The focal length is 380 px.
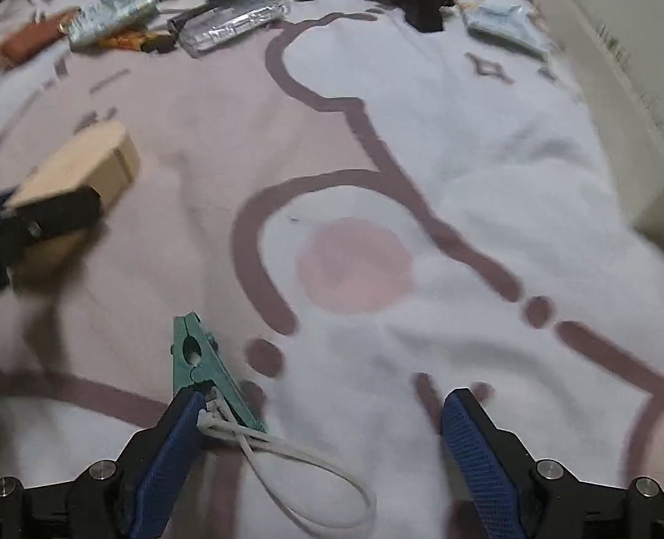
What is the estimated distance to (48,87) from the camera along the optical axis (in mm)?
221

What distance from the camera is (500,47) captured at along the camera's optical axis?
0.217 m

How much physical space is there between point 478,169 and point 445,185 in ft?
0.075

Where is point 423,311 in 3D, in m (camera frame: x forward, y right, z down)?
(0.133, 0.033, 0.015)

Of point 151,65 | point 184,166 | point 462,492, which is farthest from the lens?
point 151,65

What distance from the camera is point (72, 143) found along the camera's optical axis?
0.490 feet

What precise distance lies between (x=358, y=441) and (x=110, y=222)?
0.466ft

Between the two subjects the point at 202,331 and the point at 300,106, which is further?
the point at 300,106

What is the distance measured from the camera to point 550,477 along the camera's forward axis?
65 millimetres

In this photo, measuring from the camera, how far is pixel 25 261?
120 millimetres

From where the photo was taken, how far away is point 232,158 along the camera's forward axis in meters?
0.167

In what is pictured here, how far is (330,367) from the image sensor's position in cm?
12.4

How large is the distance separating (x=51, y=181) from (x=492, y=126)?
222 millimetres

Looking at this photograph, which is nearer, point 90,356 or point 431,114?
point 90,356

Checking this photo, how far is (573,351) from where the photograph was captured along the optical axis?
122mm

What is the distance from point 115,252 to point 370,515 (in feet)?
0.474

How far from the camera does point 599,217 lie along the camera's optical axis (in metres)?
0.154

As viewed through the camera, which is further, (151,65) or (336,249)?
(151,65)

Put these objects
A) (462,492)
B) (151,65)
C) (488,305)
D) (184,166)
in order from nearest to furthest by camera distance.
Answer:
(462,492) → (488,305) → (184,166) → (151,65)

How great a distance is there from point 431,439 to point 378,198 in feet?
0.319

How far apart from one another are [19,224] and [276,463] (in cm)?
12.3

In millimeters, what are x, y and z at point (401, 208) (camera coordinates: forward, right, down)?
(153, 29, -25)

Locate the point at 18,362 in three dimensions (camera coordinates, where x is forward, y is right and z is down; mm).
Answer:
(119, -139, 39)
